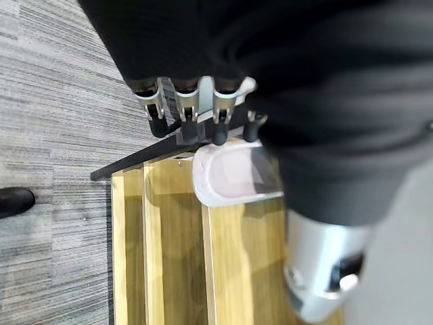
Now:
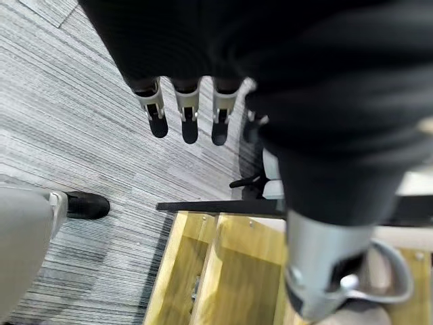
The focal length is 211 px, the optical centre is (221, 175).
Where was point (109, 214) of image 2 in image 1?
[38, 202]
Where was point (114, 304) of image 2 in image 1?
[81, 279]
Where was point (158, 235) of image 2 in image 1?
[104, 204]
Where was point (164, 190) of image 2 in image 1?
[94, 158]
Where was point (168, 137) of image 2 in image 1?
[73, 99]
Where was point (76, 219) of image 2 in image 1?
[1, 219]
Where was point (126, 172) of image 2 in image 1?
[38, 151]
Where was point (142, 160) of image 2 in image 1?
[52, 132]
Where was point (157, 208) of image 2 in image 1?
[91, 178]
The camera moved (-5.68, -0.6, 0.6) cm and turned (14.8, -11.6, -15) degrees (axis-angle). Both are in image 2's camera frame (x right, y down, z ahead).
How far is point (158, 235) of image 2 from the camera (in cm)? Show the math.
Match in image 1: (104, 204)
Lens distortion: small
Without the rotation = (104, 204) rotated by (-14.8, 11.6, 15) degrees = (140, 231)
Shift in x = 140 − 158 = -18 px
Pixels from centre = 140 − 221 = -81 px
Depth = (focal length × move right − pixels from centre × move ahead) / shift = (211 × (-5.68) − (-81) × 0.6) / (-18) = (-1198.48 − (-48.6)) / (-18) = -1149.88 / (-18) = 63.9 cm
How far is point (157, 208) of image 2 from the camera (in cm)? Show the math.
Match in image 1: (91, 178)
Lens distortion: small
Without the rotation = (91, 178) rotated by (-14.8, 11.6, 15) degrees = (139, 204)
Shift in x = 139 − 157 = -18 px
Pixels from centre = 139 − 221 = -82 px
Depth = (focal length × move right − pixels from centre × move ahead) / shift = (211 × (-5.68) − (-82) × 0.6) / (-18) = (-1198.48 − (-49.2)) / (-18) = -1149.28 / (-18) = 63.8 cm
